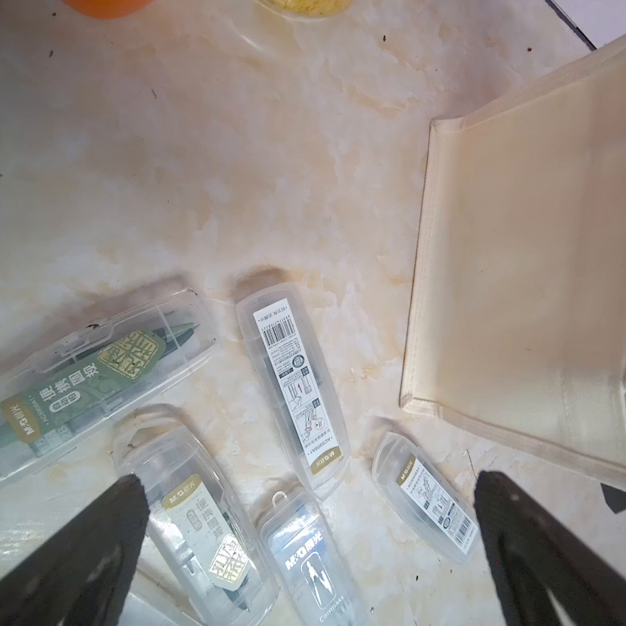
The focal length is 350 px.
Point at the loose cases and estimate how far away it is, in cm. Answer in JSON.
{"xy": [292, 389], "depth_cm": 22.4}
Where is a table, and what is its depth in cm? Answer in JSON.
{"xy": [74, 163], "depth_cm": 18.6}
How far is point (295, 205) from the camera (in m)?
0.246
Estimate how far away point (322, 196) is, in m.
0.256
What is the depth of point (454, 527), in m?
0.293
